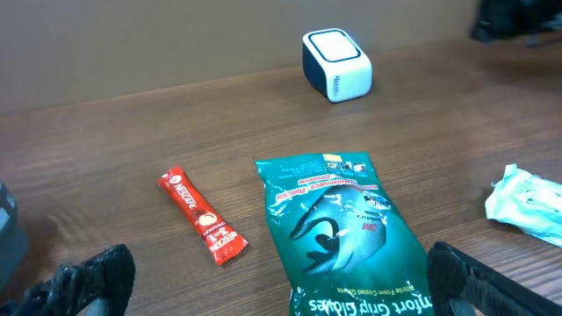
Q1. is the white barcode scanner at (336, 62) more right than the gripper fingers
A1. yep

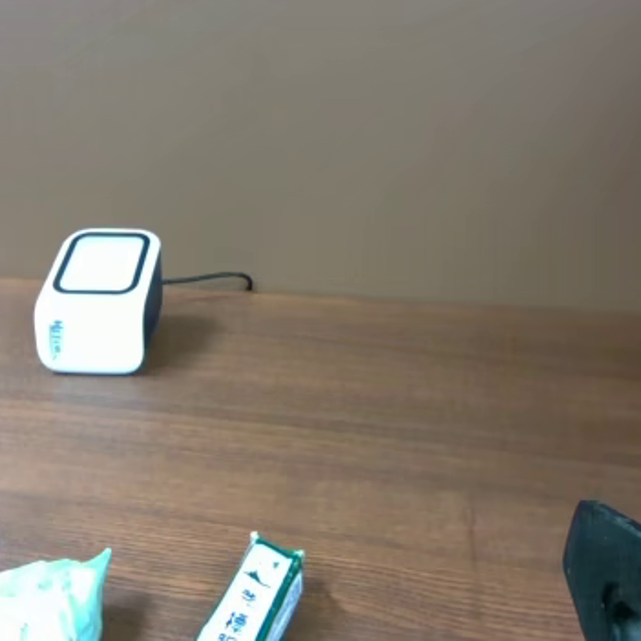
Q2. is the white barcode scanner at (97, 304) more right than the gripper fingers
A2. nope

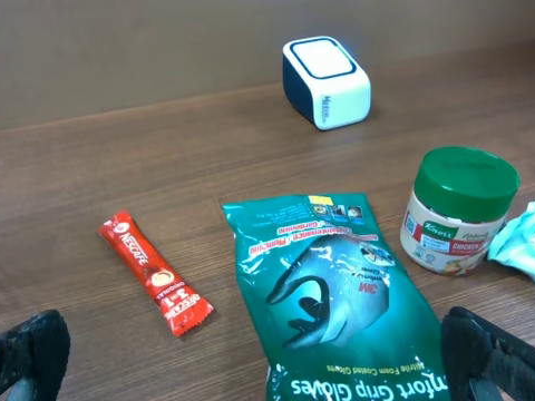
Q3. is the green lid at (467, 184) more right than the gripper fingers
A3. yep

